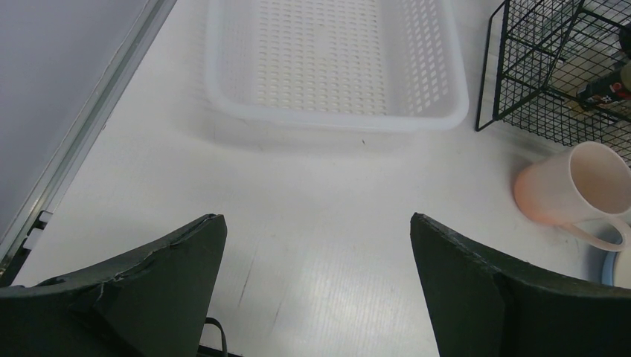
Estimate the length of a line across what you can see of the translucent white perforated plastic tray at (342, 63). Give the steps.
Physical span ~ 26.6 cm
Edges: (206, 65), (462, 65)
Span in the image = 462 - 206 = 256 px
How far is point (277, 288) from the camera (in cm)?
35.2
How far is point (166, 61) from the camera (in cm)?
41.5
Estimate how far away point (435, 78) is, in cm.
36.6
